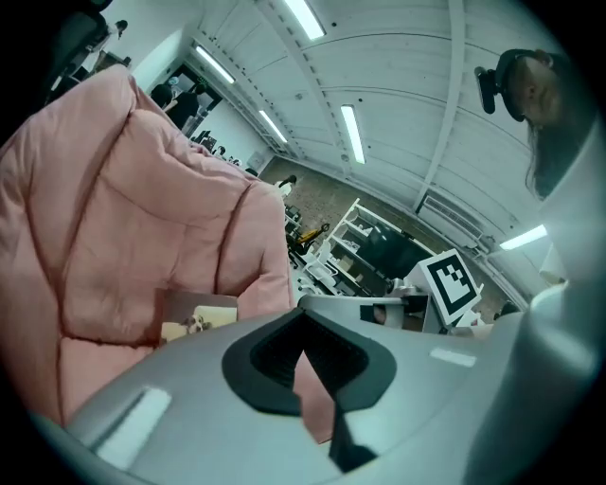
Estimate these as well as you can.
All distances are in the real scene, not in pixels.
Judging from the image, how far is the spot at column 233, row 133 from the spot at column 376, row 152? 4.51 m
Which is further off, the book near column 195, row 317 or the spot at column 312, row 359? the book near column 195, row 317
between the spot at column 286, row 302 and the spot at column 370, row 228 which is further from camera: the spot at column 370, row 228
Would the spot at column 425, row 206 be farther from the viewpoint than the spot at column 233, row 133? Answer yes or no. no
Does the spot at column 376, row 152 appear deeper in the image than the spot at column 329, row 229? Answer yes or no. no
